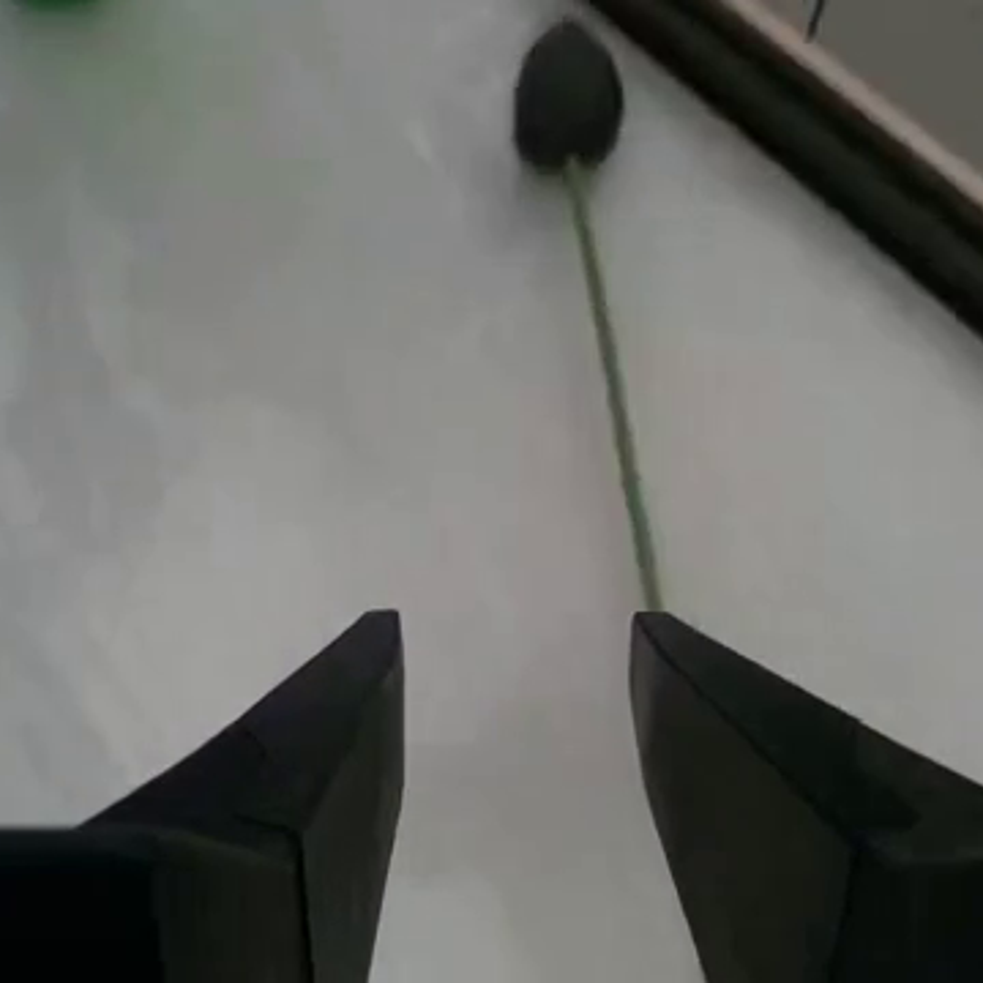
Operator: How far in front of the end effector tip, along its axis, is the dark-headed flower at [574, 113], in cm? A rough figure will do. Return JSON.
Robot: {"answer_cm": 18}
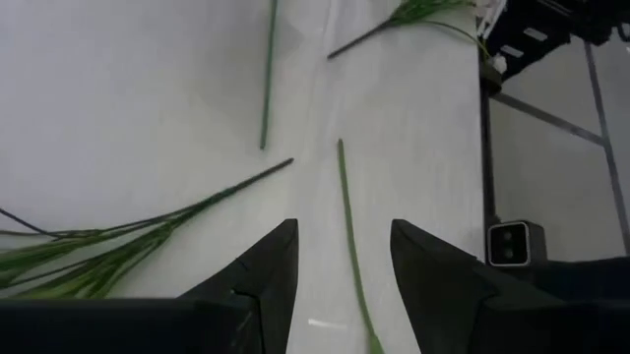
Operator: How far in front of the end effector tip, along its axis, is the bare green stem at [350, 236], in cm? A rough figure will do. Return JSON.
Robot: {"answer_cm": 16}
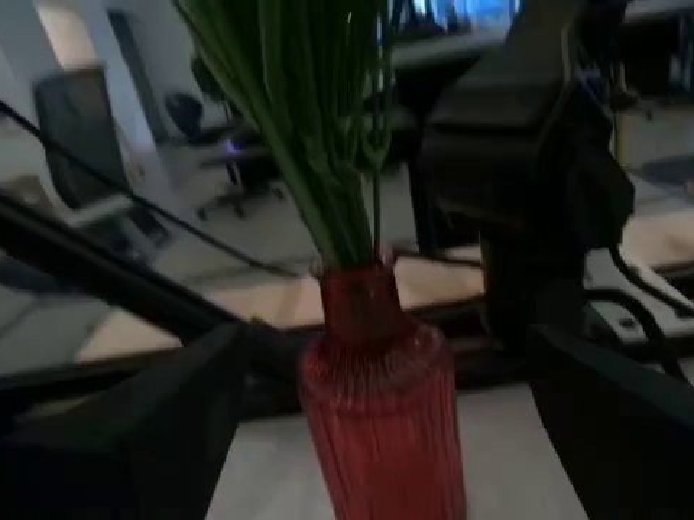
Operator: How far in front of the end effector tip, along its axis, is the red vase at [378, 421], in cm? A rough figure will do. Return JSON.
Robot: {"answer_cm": 3}
